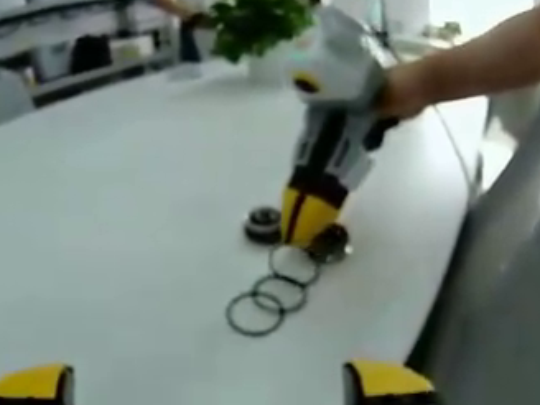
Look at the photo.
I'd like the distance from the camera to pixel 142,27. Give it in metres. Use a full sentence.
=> The camera is separated from pixel 142,27 by 2.654 metres.
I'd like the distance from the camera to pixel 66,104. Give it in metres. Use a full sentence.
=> The camera is separated from pixel 66,104 by 0.964 metres.
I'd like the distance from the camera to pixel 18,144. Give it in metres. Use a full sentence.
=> The camera is separated from pixel 18,144 by 0.646 metres.
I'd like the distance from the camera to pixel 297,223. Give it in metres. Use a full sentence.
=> The camera is separated from pixel 297,223 by 0.300 metres.
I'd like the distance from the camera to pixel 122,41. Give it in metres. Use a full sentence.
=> The camera is separated from pixel 122,41 by 2.294 metres.
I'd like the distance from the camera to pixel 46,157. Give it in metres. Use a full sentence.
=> The camera is separated from pixel 46,157 by 0.557 metres.
